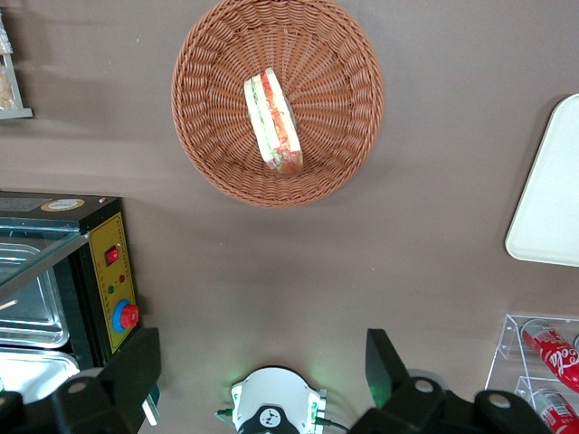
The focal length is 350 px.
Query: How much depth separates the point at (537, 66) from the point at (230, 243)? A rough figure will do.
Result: about 14 cm
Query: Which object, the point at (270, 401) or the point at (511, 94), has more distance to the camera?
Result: the point at (270, 401)
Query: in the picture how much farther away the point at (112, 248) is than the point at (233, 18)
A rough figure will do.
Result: about 12 cm
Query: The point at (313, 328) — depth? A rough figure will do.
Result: about 68 cm
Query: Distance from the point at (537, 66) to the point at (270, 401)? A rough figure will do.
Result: about 69 cm
